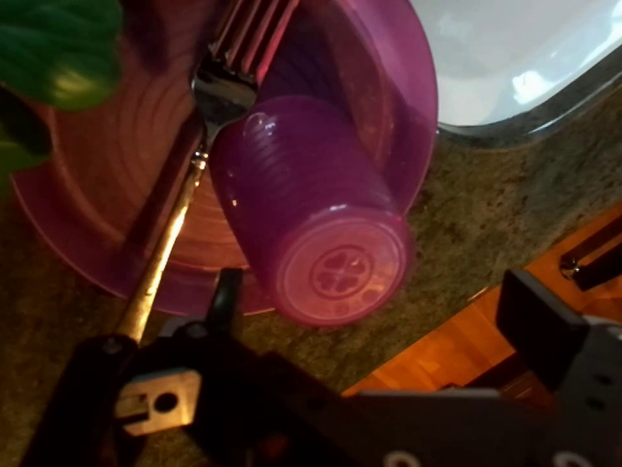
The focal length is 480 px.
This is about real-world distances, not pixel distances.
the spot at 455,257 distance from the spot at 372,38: 6.0 inches
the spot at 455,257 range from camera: 12.1 inches
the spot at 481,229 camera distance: 11.8 inches
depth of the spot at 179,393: 4.5 inches
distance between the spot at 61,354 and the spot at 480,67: 11.1 inches
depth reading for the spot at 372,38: 8.3 inches
